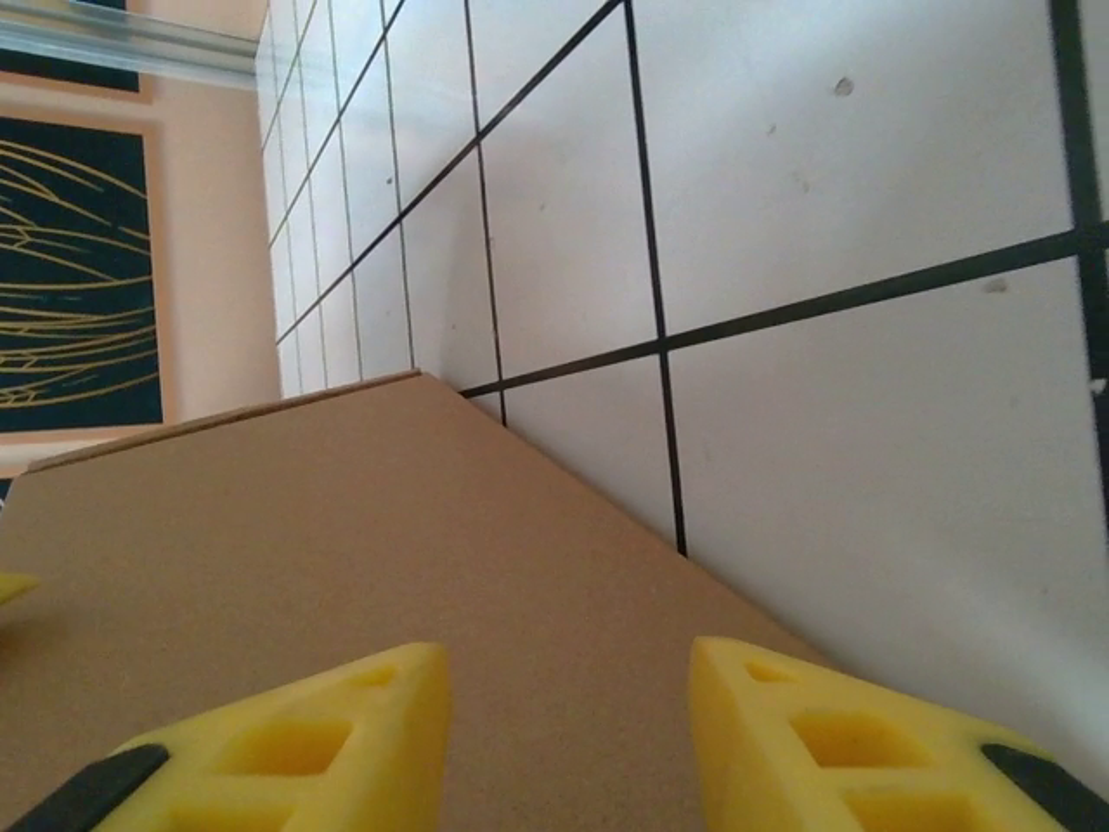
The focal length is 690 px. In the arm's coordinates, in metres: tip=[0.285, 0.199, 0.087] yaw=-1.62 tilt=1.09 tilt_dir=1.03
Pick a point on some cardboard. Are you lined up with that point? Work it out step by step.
Cardboard: pixel (226, 559)
Spot straight below the gripper: (905, 589)
Gap right in the image ≈ -0.116 m
Gap up in the image ≈ -0.002 m
Image right, in the arm's axes = (cos(yaw), sin(yaw)) = (cos(-1.62), sin(-1.62)) = (-0.049, -0.999)
Image up, in the arm's axes = (-sin(yaw), cos(yaw)) = (0.999, -0.049)
Move = gap right × image right + gap up × image up = -0.116 × (-0.049, -0.999) + (-0.002) × (0.999, -0.049) = (0.004, 0.116) m
Target = tip + move = (0.285, 0.199) + (0.004, 0.116) = (0.289, 0.315) m
Length of the move = √(0.004² + 0.116²) = 0.116 m
Lined up (within 0.02 m)? 0.116 ≥ 0.02, so no
